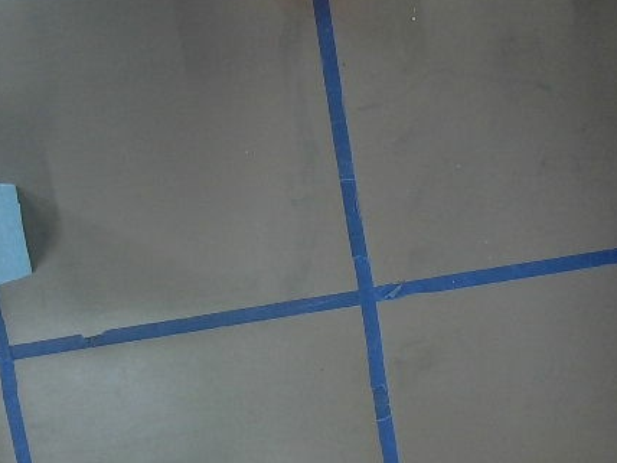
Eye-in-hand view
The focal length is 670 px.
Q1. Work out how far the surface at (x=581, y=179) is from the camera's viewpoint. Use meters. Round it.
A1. About 0.43 meters.

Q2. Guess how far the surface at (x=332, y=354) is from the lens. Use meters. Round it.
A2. It's 0.43 meters away.

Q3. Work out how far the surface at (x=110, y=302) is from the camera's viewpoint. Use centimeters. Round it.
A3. 43 centimeters or so.

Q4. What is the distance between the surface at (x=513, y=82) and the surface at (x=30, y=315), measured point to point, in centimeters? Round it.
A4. Somewhere around 34 centimeters.

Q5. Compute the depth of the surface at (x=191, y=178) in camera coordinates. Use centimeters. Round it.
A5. The depth is 42 centimeters.

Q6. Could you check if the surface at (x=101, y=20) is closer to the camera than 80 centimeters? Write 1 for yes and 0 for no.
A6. 1

